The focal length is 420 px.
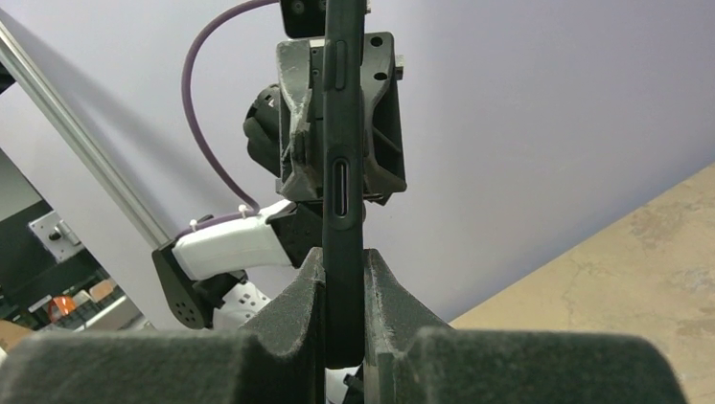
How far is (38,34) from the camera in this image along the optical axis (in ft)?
2.375

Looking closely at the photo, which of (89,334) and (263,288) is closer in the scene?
(89,334)

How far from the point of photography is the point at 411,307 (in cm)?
9.1

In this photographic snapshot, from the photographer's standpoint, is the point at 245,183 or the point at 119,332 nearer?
the point at 119,332

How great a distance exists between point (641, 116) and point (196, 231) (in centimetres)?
73.0

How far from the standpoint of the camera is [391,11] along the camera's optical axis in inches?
27.20

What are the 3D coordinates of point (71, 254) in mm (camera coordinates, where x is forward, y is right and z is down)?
(1065, -751, 137)

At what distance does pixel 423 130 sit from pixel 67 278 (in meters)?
1.023

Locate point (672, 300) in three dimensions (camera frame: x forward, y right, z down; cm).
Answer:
(50.2, 38.2, 11.9)

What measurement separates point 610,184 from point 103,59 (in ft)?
3.001

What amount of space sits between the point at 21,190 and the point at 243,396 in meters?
5.176

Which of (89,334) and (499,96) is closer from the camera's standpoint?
(89,334)

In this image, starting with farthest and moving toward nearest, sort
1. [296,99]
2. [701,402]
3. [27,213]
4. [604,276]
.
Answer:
[27,213] → [604,276] → [701,402] → [296,99]

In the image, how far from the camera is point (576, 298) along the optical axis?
612 millimetres

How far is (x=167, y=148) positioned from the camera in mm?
751

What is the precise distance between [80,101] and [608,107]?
0.928m

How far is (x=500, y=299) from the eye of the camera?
2.384 ft

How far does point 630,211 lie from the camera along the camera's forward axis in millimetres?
741

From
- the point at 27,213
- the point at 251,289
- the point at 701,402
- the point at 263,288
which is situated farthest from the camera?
the point at 27,213

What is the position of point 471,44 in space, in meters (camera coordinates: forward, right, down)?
(0.698, 0.188, -0.261)

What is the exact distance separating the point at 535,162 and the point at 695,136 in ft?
0.885

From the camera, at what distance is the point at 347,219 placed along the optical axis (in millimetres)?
123

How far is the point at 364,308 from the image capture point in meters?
0.113
